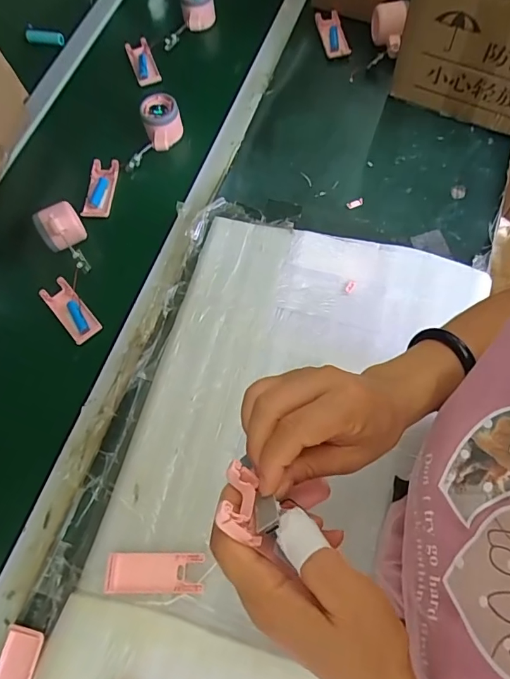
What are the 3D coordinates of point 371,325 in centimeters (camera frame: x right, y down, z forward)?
(15.3, -1.9, 58.8)

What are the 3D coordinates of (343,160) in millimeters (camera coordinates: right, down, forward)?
(135, -274, 681)

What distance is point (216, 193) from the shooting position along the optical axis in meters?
0.68

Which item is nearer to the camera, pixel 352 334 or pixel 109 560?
pixel 109 560

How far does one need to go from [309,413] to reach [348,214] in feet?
1.56

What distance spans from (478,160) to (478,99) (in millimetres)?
85

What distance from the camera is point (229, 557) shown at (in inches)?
9.47

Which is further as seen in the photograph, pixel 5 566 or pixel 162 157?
pixel 162 157

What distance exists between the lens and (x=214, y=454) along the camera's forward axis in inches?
21.13

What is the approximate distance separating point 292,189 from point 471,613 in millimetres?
584

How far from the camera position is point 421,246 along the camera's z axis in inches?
24.72

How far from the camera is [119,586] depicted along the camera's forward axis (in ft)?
1.57

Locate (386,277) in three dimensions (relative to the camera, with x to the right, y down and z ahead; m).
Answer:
(0.177, -0.084, 0.599)

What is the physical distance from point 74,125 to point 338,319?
53.4cm

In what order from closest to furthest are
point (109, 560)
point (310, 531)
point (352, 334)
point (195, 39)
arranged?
point (310, 531) → point (109, 560) → point (352, 334) → point (195, 39)

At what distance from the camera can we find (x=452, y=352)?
1.109ft

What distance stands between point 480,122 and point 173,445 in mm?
656

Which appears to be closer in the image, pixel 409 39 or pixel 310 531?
pixel 310 531

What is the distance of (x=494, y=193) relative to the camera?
2.135 ft

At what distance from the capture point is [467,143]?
689 mm

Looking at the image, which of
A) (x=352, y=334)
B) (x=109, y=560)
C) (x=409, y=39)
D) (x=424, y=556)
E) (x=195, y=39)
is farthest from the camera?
(x=195, y=39)

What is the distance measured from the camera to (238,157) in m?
0.69

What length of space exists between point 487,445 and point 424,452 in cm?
4.6
